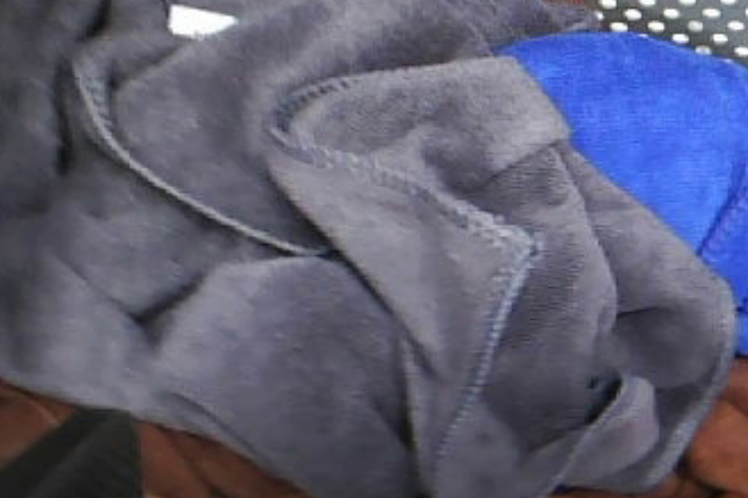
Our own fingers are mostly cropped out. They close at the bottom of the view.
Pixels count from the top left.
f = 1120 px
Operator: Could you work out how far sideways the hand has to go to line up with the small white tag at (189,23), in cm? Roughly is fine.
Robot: 8cm to the left
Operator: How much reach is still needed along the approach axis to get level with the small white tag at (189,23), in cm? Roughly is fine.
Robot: Roughly 21cm
